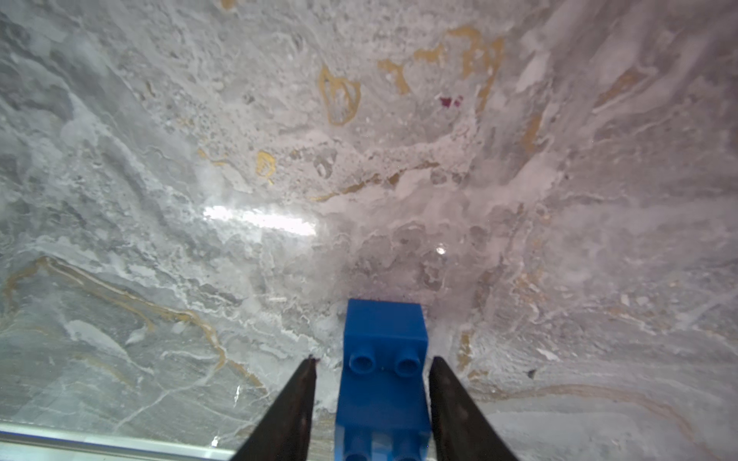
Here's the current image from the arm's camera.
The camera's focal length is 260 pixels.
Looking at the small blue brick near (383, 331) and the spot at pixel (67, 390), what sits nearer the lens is the small blue brick near (383, 331).
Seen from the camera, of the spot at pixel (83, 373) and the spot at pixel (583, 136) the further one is the spot at pixel (83, 373).
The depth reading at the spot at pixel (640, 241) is 10 cm.
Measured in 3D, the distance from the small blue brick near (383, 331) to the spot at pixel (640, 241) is 11 cm.
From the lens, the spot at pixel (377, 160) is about 9 cm away.
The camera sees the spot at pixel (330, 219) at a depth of 10 cm.
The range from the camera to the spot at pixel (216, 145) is 9 cm.
